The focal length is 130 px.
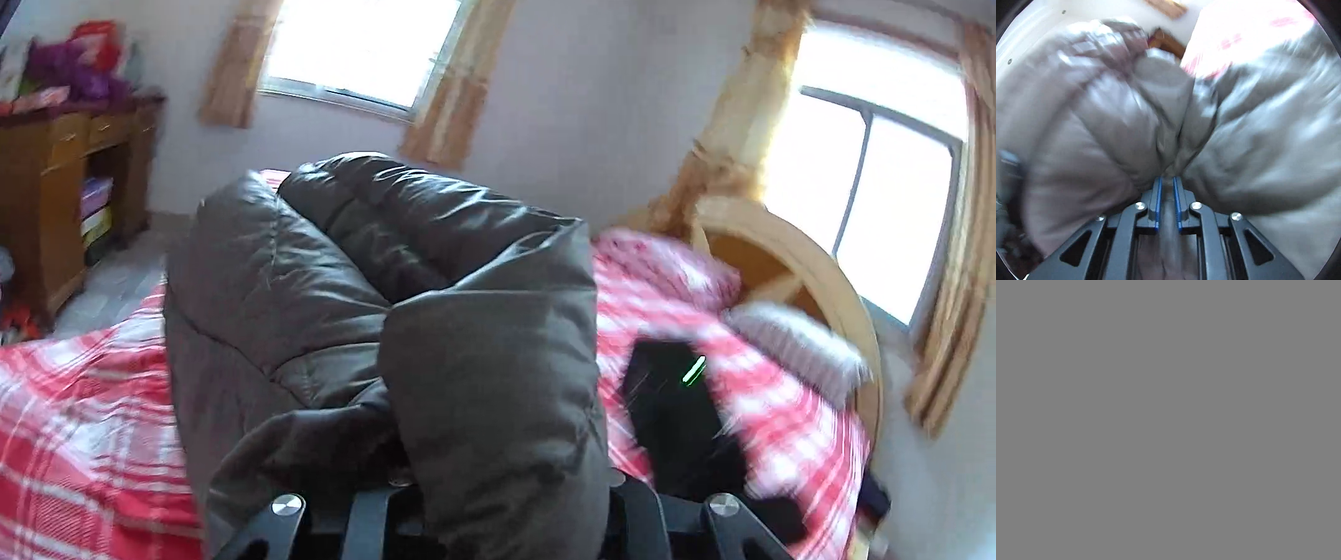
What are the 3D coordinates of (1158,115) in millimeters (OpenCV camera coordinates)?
(-6, -28, 119)

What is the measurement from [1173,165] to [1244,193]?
0.062 meters

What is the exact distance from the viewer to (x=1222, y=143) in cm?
8.9

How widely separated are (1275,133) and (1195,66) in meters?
0.289

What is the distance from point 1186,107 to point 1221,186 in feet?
0.242

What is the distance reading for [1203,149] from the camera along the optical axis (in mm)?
101

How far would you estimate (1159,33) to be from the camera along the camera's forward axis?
1.445m

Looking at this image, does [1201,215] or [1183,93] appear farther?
[1183,93]

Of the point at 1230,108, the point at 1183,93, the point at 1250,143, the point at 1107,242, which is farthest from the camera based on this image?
the point at 1183,93

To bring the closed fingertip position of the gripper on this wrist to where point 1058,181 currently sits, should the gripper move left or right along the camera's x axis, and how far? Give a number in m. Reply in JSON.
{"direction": "left", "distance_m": 0.058}

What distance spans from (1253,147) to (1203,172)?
0.133 feet

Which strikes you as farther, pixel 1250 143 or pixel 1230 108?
pixel 1230 108

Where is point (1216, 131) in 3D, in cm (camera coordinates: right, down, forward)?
(4.0, -1.2, 9.9)

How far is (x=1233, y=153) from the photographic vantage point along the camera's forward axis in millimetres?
80

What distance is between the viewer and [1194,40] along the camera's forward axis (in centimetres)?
39.3

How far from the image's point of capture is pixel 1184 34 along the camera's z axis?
154.0 centimetres

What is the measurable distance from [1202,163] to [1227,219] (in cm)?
4.6

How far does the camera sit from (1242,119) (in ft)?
0.276

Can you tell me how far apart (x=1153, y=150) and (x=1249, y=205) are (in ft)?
0.274

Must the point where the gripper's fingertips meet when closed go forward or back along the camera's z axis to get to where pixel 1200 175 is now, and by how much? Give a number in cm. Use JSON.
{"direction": "back", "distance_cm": 3.4}

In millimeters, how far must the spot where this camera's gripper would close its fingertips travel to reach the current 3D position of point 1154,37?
2034

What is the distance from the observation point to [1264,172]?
0.061m

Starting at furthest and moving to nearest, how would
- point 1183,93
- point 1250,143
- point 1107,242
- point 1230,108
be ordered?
point 1183,93 > point 1230,108 > point 1250,143 > point 1107,242

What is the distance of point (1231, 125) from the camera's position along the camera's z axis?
89 millimetres

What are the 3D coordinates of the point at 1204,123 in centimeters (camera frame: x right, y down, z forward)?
(3.4, -1.9, 10.7)

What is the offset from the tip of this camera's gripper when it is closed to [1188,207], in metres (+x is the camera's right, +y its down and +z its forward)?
(0.012, -0.001, -0.057)

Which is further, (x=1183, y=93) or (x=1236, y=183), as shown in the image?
(x=1183, y=93)
